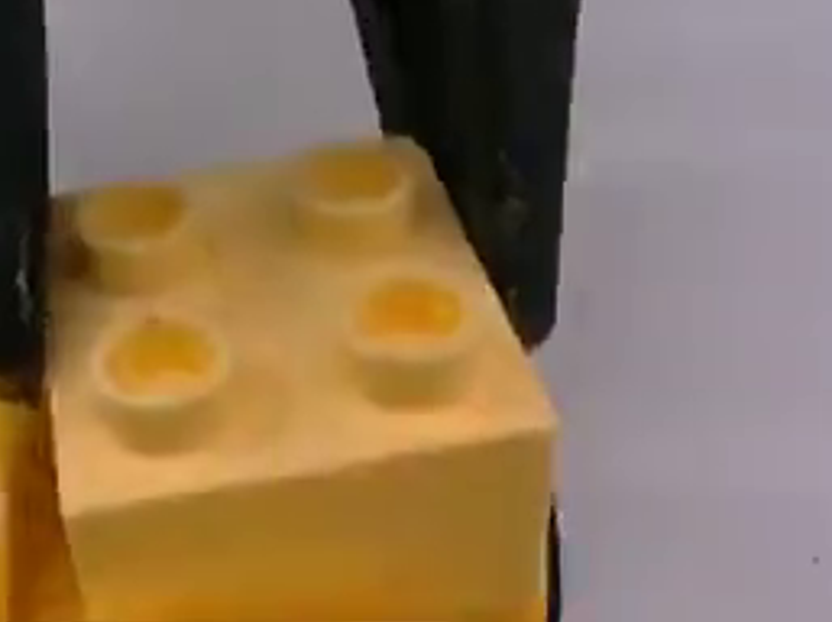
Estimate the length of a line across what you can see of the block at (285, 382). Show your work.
Physical size ≈ 3.4 cm
Endpoints: (50, 382), (539, 382)
Apparent size = 539 - 50 = 489 px
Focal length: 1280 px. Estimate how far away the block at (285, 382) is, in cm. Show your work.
Distance = focal length · physical size / apparent size = 1280 · 3.4 / 489 = 8.9 cm
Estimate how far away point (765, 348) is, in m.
0.162
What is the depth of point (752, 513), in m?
0.144
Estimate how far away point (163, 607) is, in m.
0.087
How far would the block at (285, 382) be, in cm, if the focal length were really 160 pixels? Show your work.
Distance = focal length · physical size / apparent size = 160 · 3.4 / 489 = 1.1 cm
